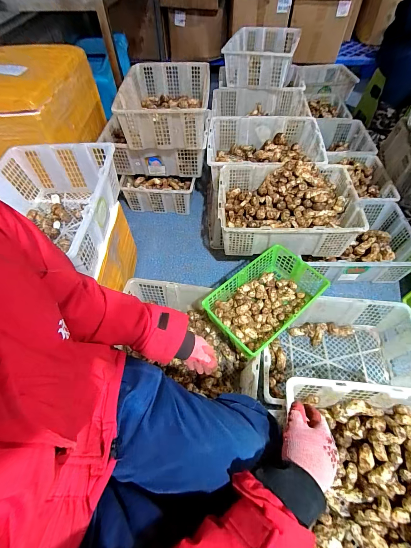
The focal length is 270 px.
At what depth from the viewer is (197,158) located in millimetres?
1143

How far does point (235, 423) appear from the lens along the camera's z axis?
39.9 centimetres

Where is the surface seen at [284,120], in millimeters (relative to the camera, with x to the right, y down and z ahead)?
(356, -691, 1204)

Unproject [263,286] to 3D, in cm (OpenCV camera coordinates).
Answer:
(18.6, 3.9, 85.5)

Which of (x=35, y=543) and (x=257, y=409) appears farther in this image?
(x=257, y=409)

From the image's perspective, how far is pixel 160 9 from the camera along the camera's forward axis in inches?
73.26

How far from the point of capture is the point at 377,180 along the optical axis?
1302 mm

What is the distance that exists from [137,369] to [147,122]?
91.9 centimetres

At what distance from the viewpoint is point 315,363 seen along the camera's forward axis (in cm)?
89.4

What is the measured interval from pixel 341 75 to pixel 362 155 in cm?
108.0

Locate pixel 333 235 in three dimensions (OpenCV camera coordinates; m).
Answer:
(0.412, -0.125, 0.858)

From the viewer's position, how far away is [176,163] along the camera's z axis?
1184 mm

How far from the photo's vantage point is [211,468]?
1.192 ft

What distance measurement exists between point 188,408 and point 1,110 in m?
1.004

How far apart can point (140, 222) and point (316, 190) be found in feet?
2.651

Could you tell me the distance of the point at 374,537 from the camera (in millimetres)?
536

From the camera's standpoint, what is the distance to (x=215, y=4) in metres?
1.905

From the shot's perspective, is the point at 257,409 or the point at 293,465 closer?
the point at 293,465

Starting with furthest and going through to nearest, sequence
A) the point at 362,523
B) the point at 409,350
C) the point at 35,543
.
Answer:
the point at 409,350
the point at 362,523
the point at 35,543

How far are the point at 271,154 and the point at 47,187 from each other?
0.921m

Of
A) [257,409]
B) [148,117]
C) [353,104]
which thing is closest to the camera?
[257,409]

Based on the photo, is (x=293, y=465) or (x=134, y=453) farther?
(x=134, y=453)

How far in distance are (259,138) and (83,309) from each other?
1184 millimetres
